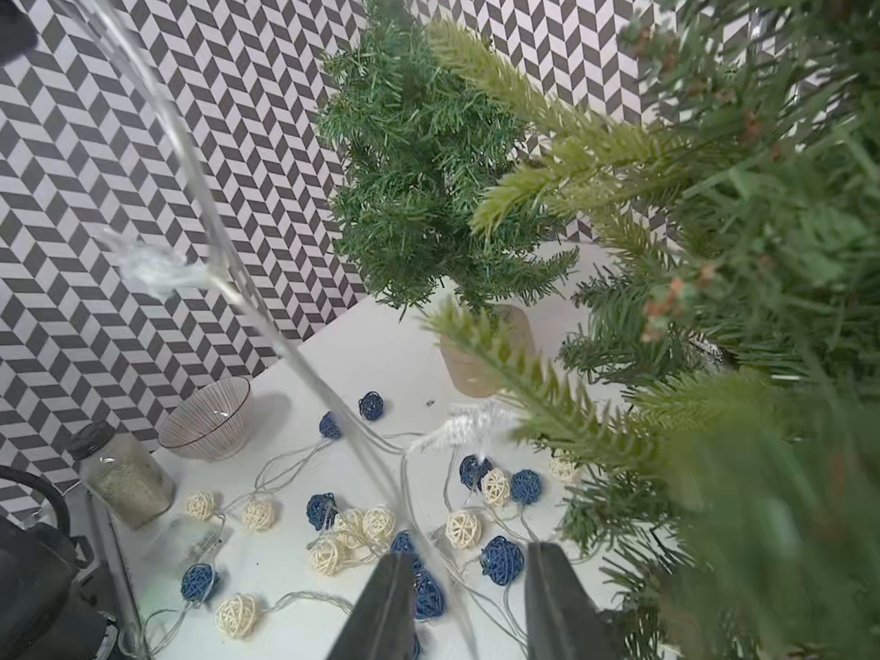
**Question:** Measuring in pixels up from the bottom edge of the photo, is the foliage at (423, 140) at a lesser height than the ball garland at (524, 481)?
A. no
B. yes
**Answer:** A.

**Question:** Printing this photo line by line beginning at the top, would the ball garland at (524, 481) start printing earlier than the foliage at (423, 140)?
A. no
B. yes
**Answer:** A.

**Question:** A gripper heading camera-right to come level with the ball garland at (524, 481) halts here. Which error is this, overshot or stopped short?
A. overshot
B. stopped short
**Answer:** B.

